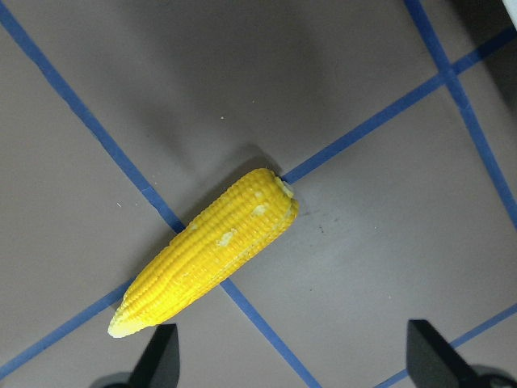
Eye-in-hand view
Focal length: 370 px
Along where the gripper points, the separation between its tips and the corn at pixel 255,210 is 0.10 m.
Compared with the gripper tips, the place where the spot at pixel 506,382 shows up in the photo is lower.
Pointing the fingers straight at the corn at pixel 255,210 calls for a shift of 0.02 m left and 0.04 m up.
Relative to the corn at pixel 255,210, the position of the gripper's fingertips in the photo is lower.
